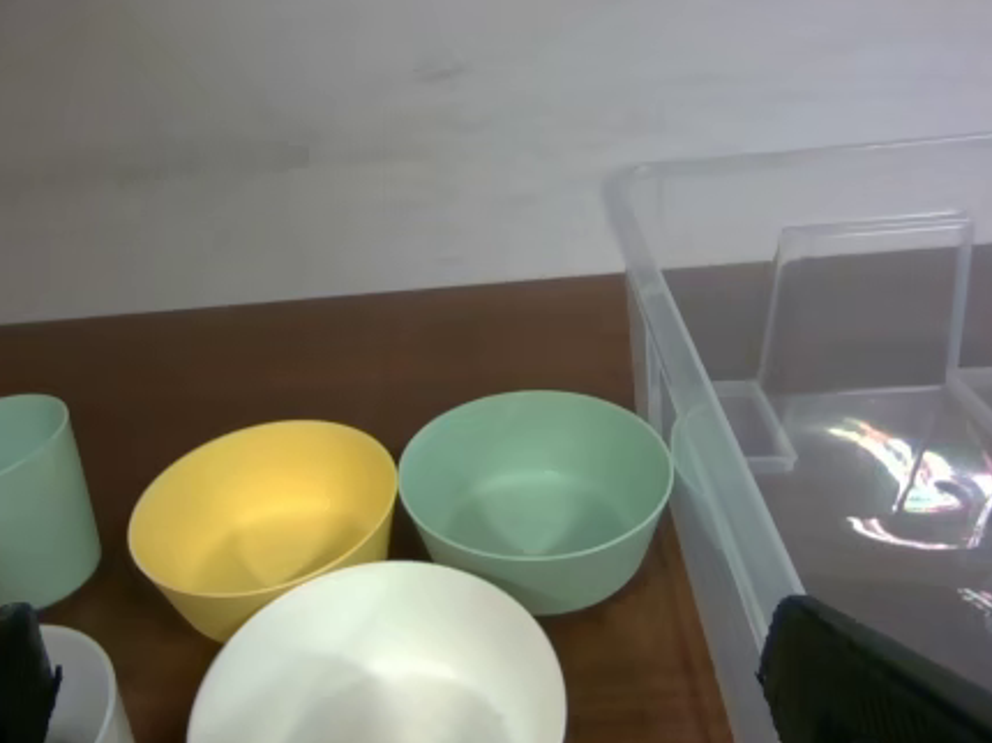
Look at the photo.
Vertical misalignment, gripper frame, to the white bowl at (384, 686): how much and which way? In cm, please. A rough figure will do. 16 down
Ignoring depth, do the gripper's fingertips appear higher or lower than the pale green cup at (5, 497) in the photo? lower
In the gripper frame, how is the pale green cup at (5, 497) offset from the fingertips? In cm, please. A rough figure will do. 17 to the left, 11 down and 19 forward
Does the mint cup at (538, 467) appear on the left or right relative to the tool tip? right
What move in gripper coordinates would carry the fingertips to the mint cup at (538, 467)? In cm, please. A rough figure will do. 6 to the right, 14 down and 26 forward
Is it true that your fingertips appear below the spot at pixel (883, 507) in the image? yes
